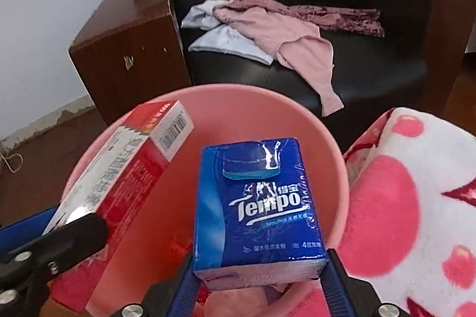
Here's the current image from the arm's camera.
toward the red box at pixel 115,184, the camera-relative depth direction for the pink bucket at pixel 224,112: closer
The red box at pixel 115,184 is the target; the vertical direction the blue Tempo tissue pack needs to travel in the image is up.
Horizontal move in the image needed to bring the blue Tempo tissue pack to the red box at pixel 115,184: left.
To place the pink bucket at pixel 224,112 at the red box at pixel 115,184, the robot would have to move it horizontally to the left in the image.
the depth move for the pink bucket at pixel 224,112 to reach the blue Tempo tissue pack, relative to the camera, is closer
